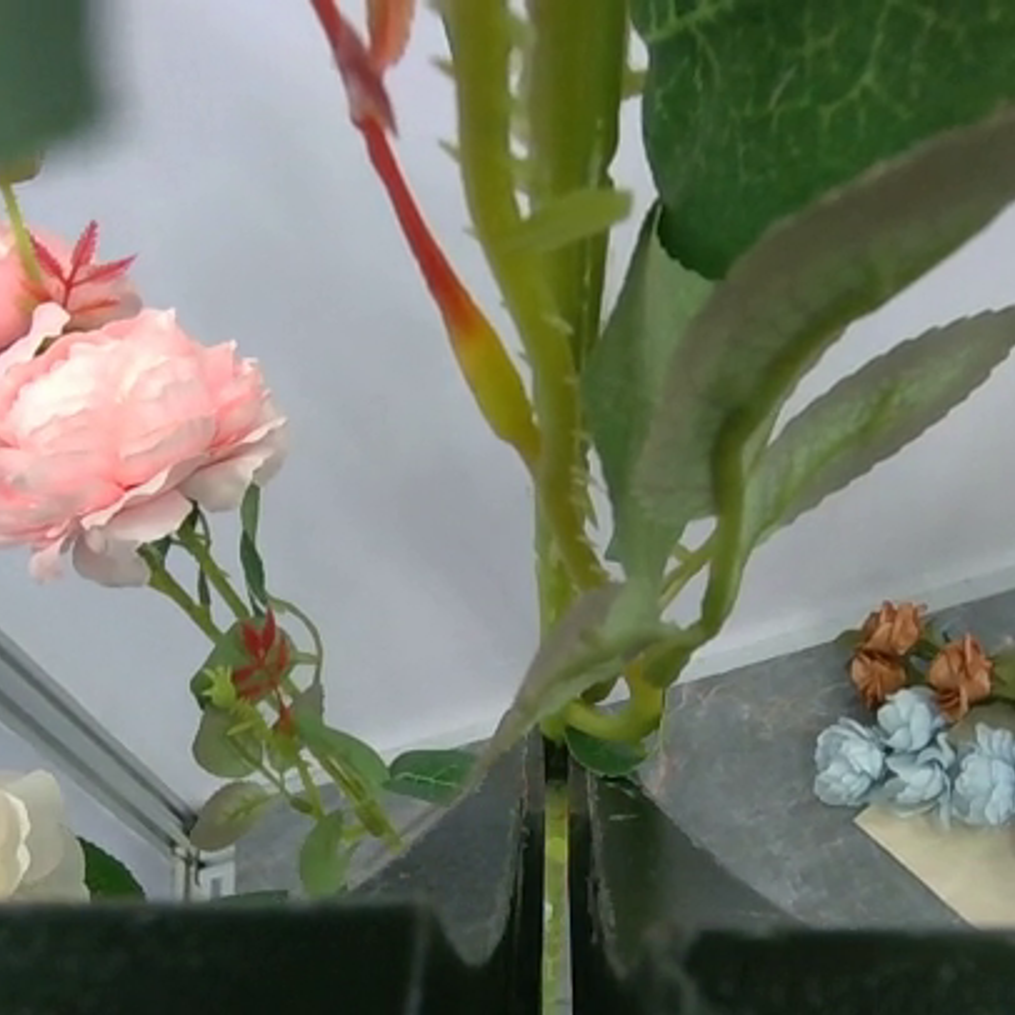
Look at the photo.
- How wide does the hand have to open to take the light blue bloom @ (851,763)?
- The light blue bloom @ (851,763): about 46 mm.
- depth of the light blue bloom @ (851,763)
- Somewhere near 659 mm.
